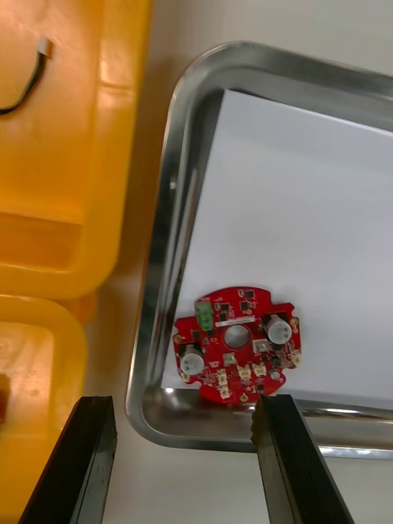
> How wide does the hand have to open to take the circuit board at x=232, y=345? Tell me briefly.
Around 3.6in, I'd say.
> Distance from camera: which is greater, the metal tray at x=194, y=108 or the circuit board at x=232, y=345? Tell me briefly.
The circuit board is further.
